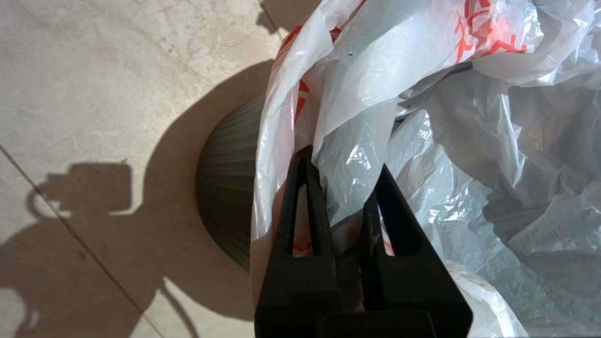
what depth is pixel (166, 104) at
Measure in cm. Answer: 37
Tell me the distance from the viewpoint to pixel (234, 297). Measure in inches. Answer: 15
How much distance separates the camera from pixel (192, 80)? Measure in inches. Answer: 15
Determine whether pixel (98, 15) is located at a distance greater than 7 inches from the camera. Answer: Yes
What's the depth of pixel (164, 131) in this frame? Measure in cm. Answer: 36
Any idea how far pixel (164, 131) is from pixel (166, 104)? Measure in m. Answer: 0.03
